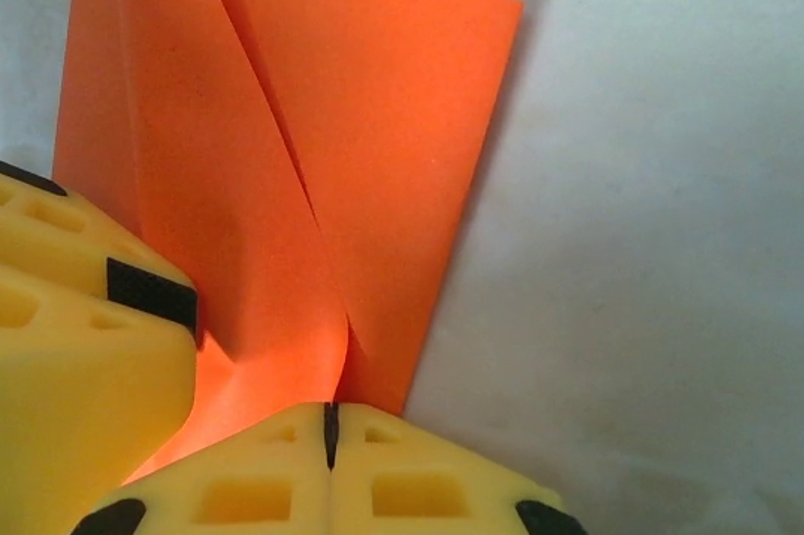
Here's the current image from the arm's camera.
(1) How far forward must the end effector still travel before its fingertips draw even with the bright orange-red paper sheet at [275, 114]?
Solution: Estimated 2.2 centimetres.
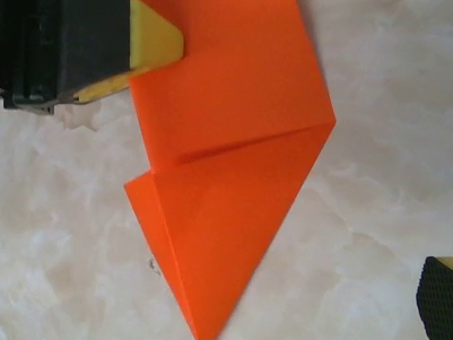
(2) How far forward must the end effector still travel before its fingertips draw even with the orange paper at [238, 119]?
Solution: Estimated 13.6 centimetres.
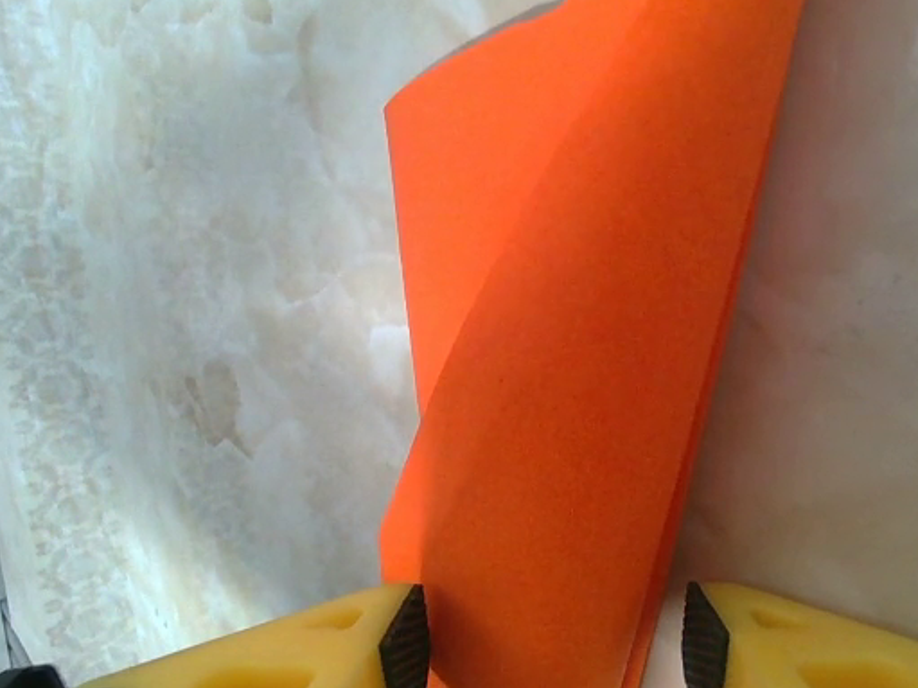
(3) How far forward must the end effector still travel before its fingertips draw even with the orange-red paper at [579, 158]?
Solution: Estimated 1.7 centimetres.
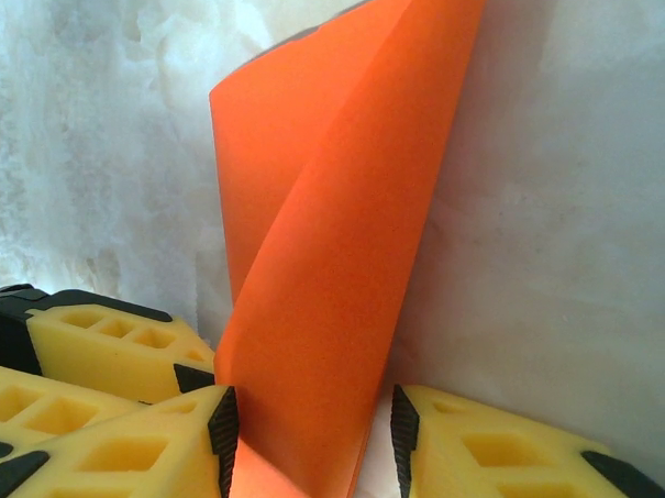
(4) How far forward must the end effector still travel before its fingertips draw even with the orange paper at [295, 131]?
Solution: Estimated 3.1 centimetres.
